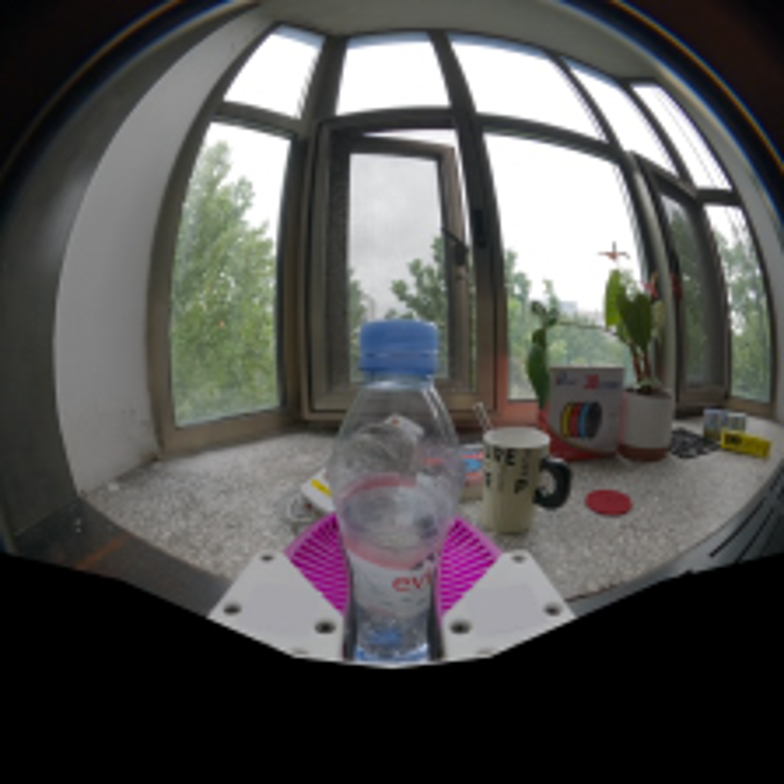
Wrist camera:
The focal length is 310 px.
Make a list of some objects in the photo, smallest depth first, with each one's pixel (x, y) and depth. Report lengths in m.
- white mug: [512, 456], 0.340 m
- red round coaster: [603, 502], 0.384 m
- potted green plant: [635, 316], 0.488 m
- potted green plant: [537, 365], 0.552 m
- white product box: [586, 404], 0.565 m

